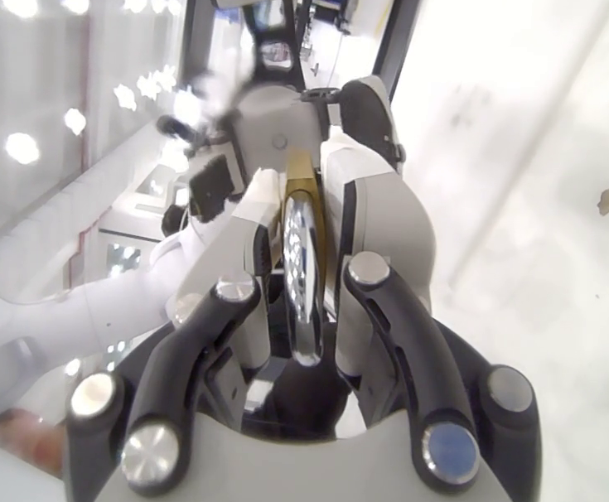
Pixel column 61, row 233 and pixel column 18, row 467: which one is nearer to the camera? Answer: Pixel column 18, row 467
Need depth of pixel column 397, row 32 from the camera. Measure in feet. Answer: 4.0 ft
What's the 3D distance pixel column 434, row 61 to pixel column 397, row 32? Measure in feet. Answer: 3.2 ft
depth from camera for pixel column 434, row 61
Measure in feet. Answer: 1.4 ft
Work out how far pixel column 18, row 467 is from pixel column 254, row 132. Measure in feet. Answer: 1.2 ft
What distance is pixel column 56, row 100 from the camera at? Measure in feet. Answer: 15.0 ft
